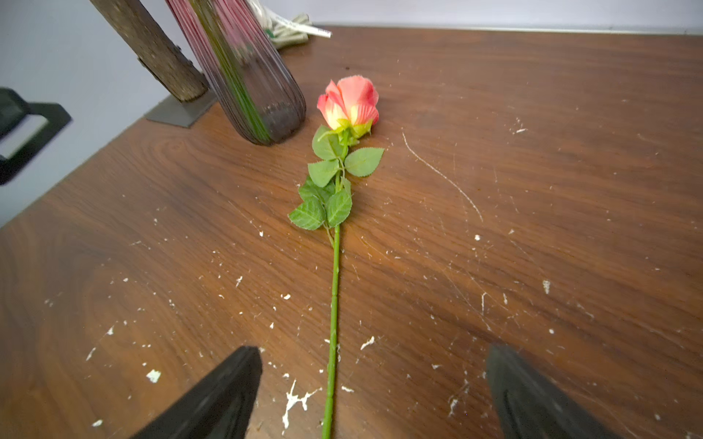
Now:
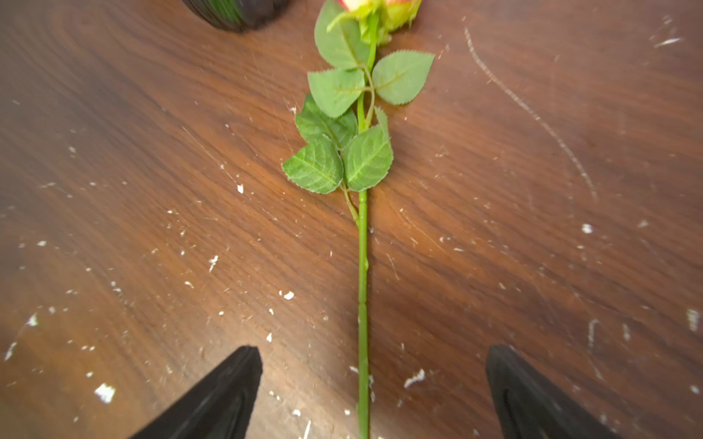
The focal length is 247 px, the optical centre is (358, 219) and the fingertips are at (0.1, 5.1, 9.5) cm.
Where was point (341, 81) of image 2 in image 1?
[327, 166]
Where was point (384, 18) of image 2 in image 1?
[352, 132]
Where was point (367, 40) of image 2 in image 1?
[342, 144]
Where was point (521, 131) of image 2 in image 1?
[436, 185]
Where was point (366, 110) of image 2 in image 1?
[340, 180]
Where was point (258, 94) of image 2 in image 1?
[277, 178]
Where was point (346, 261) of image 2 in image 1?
[326, 271]
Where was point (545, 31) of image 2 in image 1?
[449, 130]
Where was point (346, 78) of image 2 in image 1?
[330, 164]
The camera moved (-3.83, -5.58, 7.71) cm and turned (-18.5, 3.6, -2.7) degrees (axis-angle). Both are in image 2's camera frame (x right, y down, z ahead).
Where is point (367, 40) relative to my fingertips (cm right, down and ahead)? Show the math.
Match in image 1: (342, 144)
Lens distortion: small
With the camera's turn undone = (342, 144) rotated by (18.5, -3.6, 2.7) degrees = (328, 41)
Shift in x = 328 − 367 = -39 px
Pixels from centre = 328 − 358 = -30 px
Depth = (focal length × move right − pixels from centre × move ahead) ÷ shift = (247 × (-3.83) − (-30) × 7.71) ÷ (-39) = (-946.01 − (-231.3)) ÷ (-39) = -714.71 ÷ (-39) = 18.3 cm
Right of the camera ≈ 0.6 cm
Down from the camera ≈ -12.4 cm
Offset = (right, down, depth) − fingertips = (0.6, -12.4, 18.3) − (0.1, 5.1, 9.5) = (0.5, -17.5, 8.8) cm
Is that point where the fingertips would close? no
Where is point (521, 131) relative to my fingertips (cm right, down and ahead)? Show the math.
Match in image 1: (436, 185)
Lens distortion: small
With the camera's turn undone = (436, 185) rotated by (18.5, -3.6, 2.7) degrees = (430, 102)
Shift in x = 430 − 521 = -91 px
Pixels from centre = 430 − 358 = 72 px
Depth = (focal length × move right − pixels from centre × move ahead) ÷ shift = (247 × (-3.83) − 72 × 7.71) ÷ (-91) = (-946.01 − 555.12) ÷ (-91) = -1501.13 ÷ (-91) = 16.5 cm
Right of the camera ≈ 10.9 cm
Down from the camera ≈ -5.5 cm
Offset = (right, down, depth) − fingertips = (10.9, -5.5, 16.5) − (0.1, 5.1, 9.5) = (10.8, -10.6, 7.0) cm
Is that point where the fingertips would close? no
